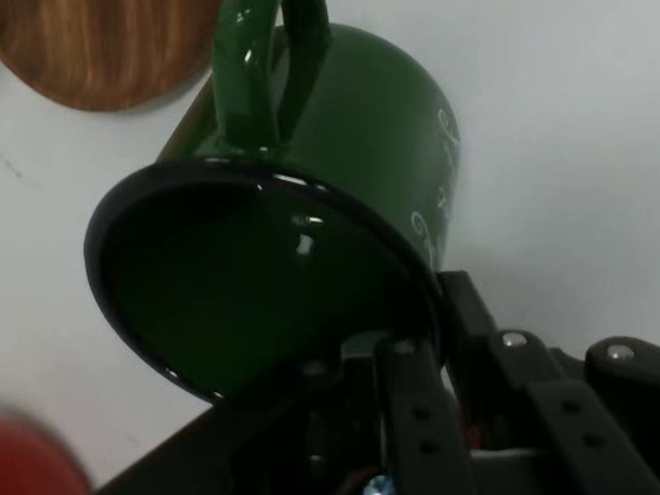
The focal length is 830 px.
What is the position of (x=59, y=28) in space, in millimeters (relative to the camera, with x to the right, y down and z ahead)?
(-107, -87, 323)

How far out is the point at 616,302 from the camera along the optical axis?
262mm

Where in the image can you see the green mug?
(310, 225)

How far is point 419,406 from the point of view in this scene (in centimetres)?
12.4

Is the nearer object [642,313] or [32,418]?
[642,313]

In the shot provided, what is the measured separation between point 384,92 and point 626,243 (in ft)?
0.33

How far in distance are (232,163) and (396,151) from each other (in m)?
0.04

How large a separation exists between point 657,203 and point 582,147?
0.03 meters

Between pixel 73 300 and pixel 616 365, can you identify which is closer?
pixel 616 365

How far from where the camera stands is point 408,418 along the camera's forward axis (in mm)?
120

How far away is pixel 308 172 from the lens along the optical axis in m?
0.16

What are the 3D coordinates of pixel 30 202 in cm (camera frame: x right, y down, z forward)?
(-13.6, -2.1, 37.3)

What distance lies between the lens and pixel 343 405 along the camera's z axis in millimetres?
148

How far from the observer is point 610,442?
11.1 cm

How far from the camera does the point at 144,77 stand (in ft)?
1.02

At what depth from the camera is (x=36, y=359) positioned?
1.300 feet

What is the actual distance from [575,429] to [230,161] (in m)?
0.08
